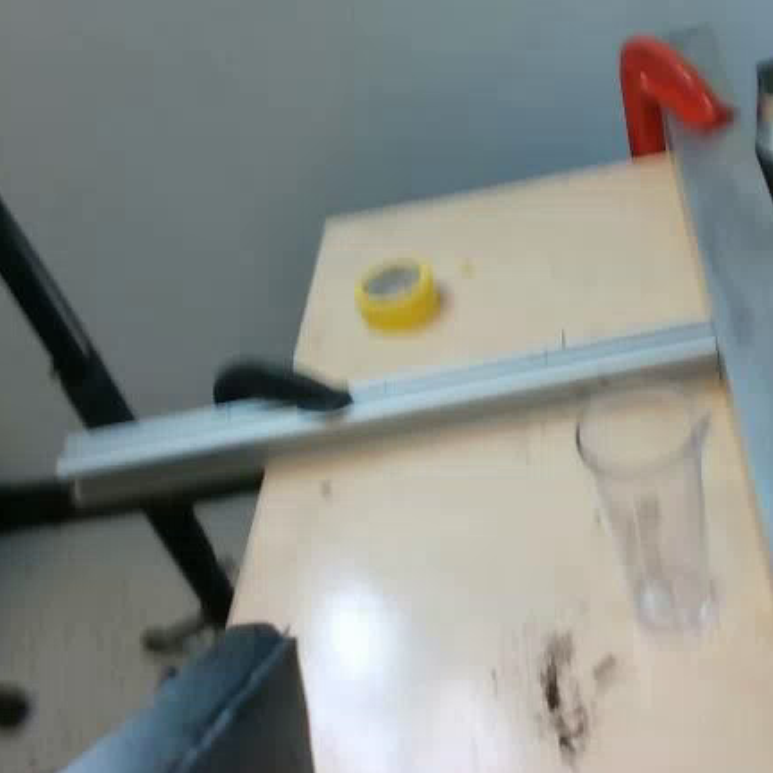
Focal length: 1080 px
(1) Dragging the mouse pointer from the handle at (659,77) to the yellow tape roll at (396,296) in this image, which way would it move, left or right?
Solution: left
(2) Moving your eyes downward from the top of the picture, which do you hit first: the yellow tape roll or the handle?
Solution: the handle
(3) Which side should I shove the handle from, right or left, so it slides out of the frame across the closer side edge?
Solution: left
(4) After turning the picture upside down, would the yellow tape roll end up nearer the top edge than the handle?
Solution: yes
